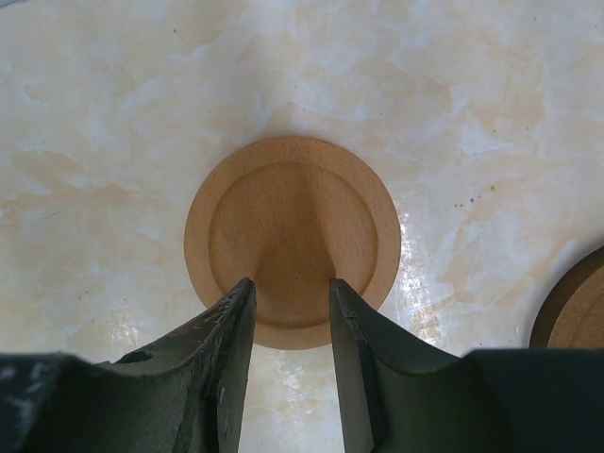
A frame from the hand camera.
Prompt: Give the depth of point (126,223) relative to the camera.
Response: 15.8 cm

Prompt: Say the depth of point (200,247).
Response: 15.2 cm

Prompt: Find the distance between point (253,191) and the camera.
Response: 15.0 cm

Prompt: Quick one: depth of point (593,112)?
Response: 14.9 cm

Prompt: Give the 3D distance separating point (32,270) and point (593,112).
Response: 24.7 cm

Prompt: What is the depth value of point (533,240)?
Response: 15.8 cm

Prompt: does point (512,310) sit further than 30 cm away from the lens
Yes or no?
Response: no

